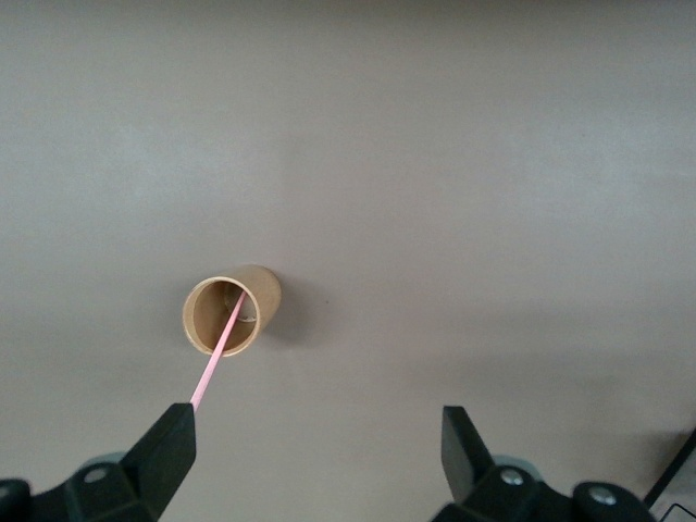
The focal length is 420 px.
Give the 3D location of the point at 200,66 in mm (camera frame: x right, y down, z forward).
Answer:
(-181, -237, 505)

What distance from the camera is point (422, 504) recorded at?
1.894 ft

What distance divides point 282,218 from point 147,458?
42.9 cm

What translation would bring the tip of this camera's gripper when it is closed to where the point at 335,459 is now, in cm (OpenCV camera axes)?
(-1.0, 20.7, 40.5)

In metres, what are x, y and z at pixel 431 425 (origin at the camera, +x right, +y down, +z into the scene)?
(0.108, 0.219, 0.563)

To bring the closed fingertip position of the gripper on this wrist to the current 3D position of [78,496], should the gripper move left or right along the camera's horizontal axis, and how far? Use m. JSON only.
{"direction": "left", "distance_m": 0.053}

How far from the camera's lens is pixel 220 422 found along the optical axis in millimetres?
562

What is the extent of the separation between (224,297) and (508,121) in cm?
41.3

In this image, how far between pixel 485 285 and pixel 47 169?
571mm

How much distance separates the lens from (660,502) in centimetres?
57.5

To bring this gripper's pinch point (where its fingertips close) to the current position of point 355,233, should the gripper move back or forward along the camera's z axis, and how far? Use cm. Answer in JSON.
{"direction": "forward", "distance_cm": 36.7}

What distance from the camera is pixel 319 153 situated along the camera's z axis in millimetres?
519

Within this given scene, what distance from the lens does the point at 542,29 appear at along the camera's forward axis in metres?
0.50

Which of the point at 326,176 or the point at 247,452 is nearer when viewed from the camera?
the point at 326,176

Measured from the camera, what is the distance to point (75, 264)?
53.5 centimetres

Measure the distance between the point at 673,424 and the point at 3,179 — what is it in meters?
0.93

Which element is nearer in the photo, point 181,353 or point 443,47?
point 443,47

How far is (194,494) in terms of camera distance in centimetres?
57.5

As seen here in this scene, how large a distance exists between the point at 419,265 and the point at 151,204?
34.6cm

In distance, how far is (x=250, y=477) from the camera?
0.57 m

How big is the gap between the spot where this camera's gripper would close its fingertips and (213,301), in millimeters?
352

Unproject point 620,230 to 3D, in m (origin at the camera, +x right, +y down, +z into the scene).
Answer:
(0.343, -0.042, 0.531)

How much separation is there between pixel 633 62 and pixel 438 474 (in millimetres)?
582

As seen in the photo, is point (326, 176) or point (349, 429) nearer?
point (326, 176)

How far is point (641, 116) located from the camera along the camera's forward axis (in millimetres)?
514
